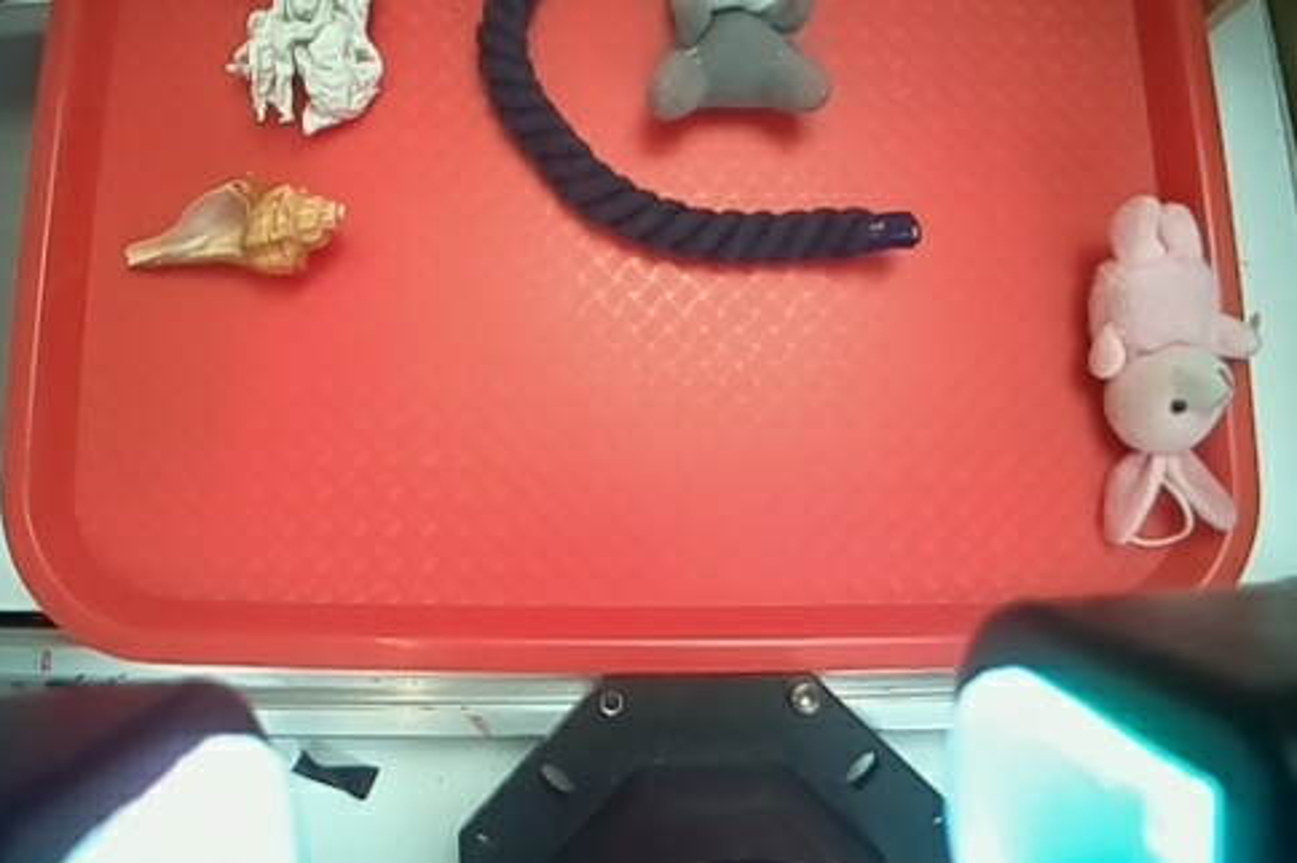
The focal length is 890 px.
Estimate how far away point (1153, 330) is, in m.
0.293
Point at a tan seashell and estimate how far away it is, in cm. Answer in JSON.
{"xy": [239, 226], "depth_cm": 28.6}
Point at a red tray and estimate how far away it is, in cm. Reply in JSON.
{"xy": [623, 526], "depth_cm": 29.8}
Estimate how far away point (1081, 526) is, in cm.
30.2
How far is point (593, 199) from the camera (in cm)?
30.2
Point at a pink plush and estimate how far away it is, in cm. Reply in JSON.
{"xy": [1164, 365], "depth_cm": 29.0}
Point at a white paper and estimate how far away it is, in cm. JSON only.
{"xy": [306, 36], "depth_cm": 29.4}
